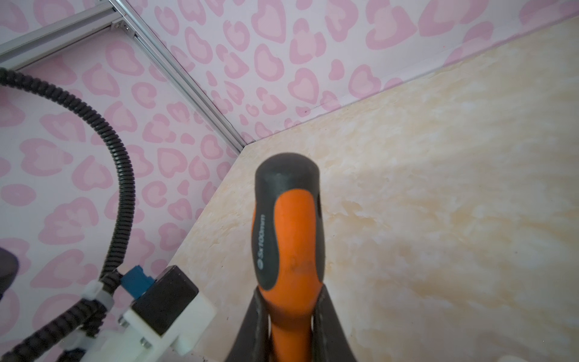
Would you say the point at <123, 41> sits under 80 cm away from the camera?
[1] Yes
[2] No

[1]

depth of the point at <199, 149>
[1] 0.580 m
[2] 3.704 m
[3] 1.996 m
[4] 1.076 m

[1]

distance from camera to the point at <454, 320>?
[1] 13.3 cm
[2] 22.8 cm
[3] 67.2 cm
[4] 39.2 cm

[1]

